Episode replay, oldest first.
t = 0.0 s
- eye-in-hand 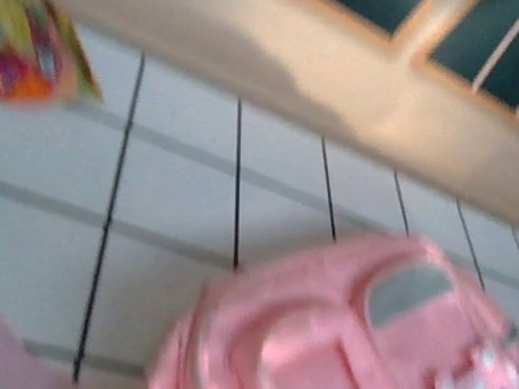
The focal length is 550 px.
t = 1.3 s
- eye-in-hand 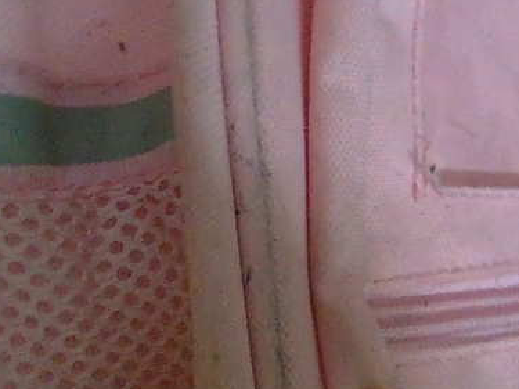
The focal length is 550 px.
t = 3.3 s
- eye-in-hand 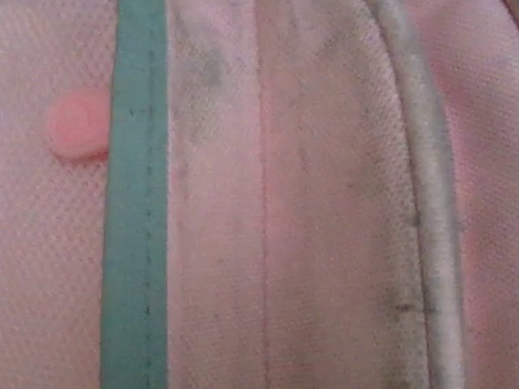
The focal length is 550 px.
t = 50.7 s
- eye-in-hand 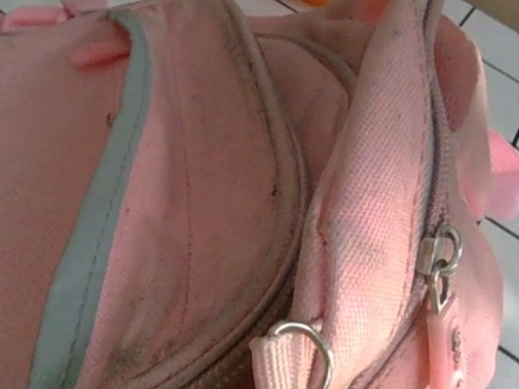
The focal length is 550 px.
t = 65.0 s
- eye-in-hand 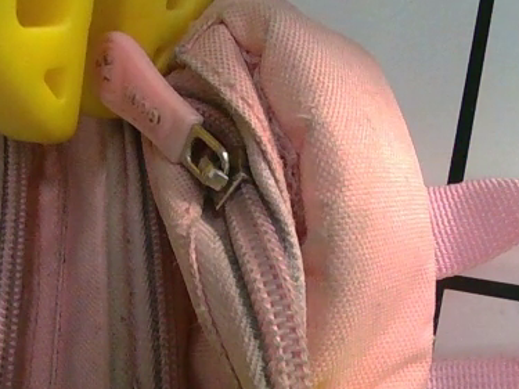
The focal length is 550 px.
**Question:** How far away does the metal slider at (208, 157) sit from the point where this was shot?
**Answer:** 8.7 cm

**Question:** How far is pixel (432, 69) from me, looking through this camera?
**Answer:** 15.9 cm

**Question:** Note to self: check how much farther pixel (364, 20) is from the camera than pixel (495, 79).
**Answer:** 2.4 cm

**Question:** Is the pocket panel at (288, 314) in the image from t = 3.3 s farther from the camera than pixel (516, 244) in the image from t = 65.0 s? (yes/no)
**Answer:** No

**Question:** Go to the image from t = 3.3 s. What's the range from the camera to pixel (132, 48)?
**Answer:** 9.9 cm

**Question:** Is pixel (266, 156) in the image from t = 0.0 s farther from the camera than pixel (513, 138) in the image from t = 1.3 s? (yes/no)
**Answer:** Yes

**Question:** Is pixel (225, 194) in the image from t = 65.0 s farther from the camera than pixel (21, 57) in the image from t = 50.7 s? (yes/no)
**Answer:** No

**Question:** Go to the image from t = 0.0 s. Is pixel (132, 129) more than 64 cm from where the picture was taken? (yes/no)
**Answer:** No

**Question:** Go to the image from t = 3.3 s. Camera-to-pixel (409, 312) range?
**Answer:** 7.2 cm

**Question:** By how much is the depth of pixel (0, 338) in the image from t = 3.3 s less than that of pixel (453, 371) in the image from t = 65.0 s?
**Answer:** 2.4 cm

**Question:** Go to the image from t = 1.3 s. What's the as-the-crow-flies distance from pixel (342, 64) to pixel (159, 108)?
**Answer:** 3.3 cm

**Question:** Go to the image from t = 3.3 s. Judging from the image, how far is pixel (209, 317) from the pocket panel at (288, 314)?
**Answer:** 1.3 cm

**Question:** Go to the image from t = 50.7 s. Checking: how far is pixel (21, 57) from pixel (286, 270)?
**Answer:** 18.9 cm

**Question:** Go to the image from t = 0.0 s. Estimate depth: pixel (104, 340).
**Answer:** 32.4 cm

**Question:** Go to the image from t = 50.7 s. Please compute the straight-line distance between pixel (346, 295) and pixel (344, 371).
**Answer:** 1.2 cm

